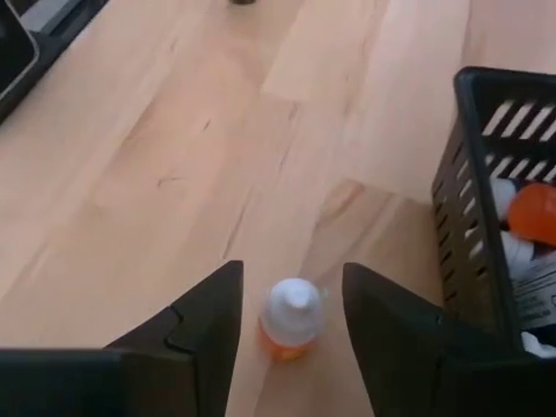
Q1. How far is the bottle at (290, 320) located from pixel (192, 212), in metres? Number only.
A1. 0.074

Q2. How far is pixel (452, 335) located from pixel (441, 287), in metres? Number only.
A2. 0.085

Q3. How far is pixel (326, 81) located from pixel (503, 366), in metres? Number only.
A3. 0.166

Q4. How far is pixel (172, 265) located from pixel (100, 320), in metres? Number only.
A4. 0.031

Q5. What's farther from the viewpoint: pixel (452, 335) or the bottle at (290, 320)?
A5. bottle at (290, 320)

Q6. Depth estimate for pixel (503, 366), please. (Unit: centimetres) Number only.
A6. 4.5

